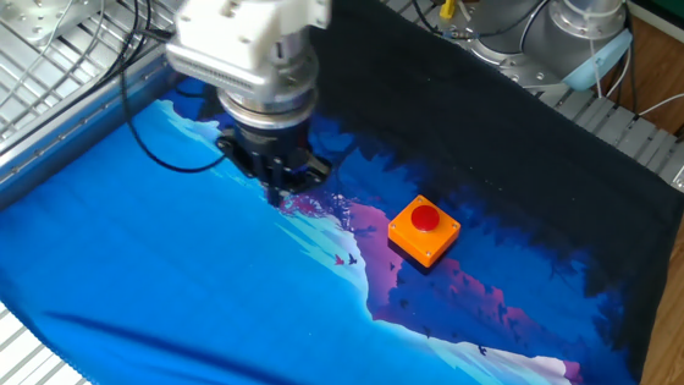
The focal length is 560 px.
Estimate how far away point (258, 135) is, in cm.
51.9
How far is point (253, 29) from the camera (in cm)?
42.1
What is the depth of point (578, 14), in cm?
80.7
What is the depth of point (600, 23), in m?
0.810
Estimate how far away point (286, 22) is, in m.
0.423
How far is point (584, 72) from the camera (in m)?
0.864
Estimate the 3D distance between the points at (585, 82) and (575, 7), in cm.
12.2
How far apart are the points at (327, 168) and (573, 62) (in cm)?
48.4
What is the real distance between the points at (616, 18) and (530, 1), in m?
0.143
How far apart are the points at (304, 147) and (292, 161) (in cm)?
2.6
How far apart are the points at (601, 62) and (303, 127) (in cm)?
52.8
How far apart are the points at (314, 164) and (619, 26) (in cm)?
53.3
